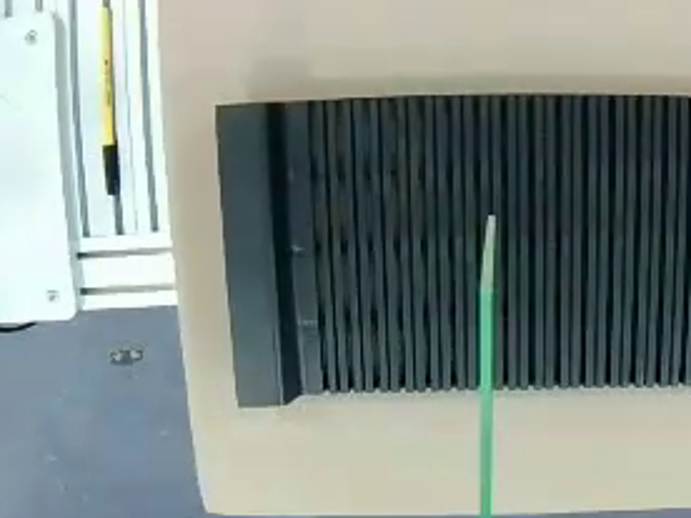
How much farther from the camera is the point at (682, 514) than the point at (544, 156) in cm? Close to 99 centimeters.
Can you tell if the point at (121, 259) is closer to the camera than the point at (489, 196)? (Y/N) N
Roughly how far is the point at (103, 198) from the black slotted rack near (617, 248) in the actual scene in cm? Best guess: 41 centimeters.
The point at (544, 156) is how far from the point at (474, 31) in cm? Straight line: 9 centimeters.
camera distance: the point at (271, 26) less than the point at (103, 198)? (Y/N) Y
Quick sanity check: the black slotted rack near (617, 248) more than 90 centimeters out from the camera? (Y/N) N
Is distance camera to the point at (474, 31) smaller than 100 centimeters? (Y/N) Y
